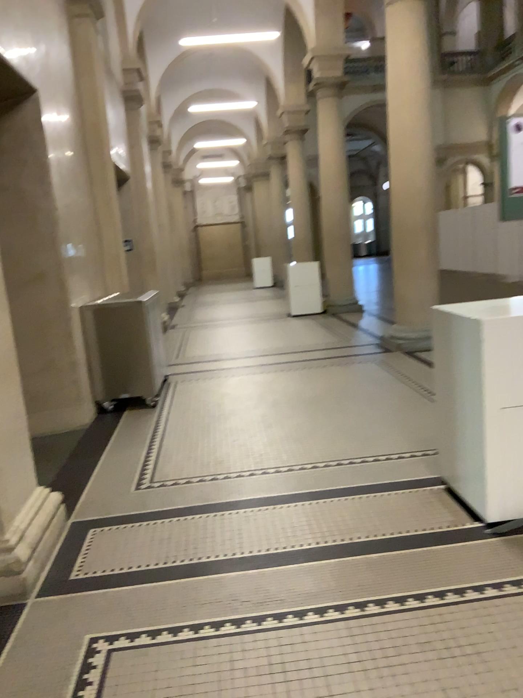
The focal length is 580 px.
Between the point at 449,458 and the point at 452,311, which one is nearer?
the point at 452,311

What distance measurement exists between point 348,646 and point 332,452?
187 centimetres

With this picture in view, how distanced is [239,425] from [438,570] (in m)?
2.36

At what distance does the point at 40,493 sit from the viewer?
2971 millimetres

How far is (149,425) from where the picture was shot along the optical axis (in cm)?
475

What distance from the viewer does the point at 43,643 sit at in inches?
86.2

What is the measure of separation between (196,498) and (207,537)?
0.47 m

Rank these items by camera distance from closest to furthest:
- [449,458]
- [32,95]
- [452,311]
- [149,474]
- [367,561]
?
1. [367,561]
2. [452,311]
3. [449,458]
4. [149,474]
5. [32,95]

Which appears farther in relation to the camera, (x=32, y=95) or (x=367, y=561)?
(x=32, y=95)

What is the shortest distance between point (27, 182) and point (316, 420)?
293cm

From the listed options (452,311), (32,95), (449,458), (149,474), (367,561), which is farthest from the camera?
(32,95)

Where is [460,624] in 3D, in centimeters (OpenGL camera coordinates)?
(70, -99, -207)

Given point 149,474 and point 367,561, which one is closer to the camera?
point 367,561

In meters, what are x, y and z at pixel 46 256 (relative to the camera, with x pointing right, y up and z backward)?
(-1.76, 0.74, -4.74)

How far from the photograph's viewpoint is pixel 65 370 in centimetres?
497

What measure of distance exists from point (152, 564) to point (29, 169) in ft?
10.9

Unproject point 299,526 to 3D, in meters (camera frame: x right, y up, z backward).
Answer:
(0.18, -0.89, -2.91)

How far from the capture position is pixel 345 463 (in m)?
3.66

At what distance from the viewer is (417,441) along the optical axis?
3.91 meters

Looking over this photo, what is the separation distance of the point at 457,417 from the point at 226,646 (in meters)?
1.59

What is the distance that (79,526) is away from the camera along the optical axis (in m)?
3.09

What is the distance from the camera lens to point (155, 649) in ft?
6.91

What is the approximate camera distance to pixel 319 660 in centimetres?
199
